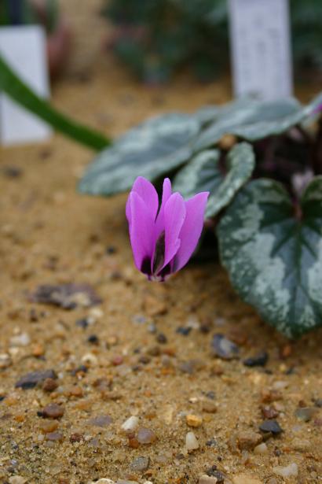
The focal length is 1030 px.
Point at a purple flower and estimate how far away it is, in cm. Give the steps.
Position in the image: (162, 227)
Edges: (162, 280), (166, 178)
Apparent span = √((166 - 162)² + (280 - 178)²) = 102 px
Physical span ≈ 1.9 cm
Depth = focal length × physical span / apparent span = 1030 × 1.9 / 102 = 19.2 cm
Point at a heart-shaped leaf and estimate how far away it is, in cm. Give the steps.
Position in the image: (141, 154)
Edges: (80, 189), (199, 121)
Apparent span = √((199 - 80)² + (189 - 121)²) = 137 px
Physical span ≈ 3.5 cm
Depth = focal length × physical span / apparent span = 1030 × 3.5 / 137 = 26.3 cm
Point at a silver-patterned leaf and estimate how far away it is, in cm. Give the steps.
Position in the image: (254, 120)
Edges: (194, 142), (316, 103)
Apparent span = √((316 - 194)² + (142 - 103)²) = 128 px
Physical span ≈ 3.0 cm
Depth = focal length × physical span / apparent span = 1030 × 3.0 / 128 = 24.1 cm
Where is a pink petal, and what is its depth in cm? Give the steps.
Position in the image: (191, 228)
Edges: (178, 270), (202, 192)
Apparent span = √((202 - 178)² + (270 - 192)²) = 82 px
Physical span ≈ 1.5 cm
Depth = focal length × physical span / apparent span = 1030 × 1.5 / 82 = 18.8 cm
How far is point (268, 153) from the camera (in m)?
0.252
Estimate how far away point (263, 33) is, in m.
0.305
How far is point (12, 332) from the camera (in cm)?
23.1
